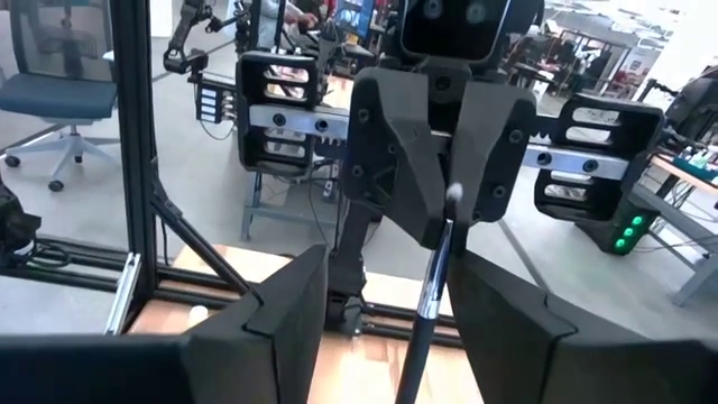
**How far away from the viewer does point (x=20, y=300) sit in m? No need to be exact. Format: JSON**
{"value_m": 1.4}

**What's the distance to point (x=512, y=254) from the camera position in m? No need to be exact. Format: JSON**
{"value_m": 2.9}

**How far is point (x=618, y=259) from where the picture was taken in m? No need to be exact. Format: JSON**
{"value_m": 3.1}

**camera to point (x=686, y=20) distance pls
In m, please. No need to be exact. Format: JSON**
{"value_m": 4.2}

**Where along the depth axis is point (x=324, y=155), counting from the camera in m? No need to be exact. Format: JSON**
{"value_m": 0.2}

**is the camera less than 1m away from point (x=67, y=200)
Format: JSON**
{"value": false}

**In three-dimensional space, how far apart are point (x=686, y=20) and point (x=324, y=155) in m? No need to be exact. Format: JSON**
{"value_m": 5.9}

